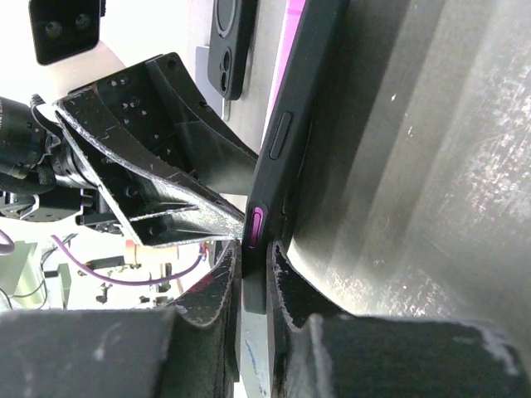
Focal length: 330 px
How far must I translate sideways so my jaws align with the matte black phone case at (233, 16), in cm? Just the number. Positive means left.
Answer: 2.1
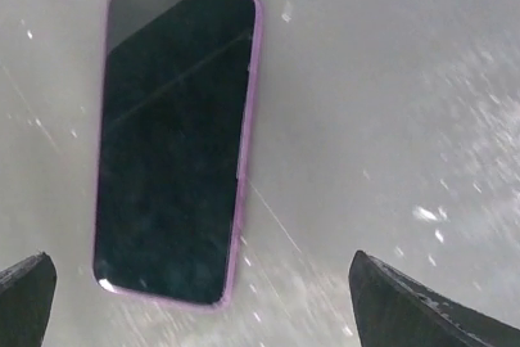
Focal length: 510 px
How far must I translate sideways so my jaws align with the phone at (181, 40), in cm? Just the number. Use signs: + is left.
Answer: 1.0
